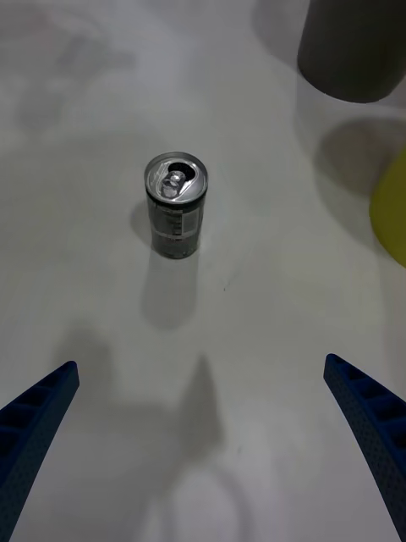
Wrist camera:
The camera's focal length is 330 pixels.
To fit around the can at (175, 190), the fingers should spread 1.7 inches.
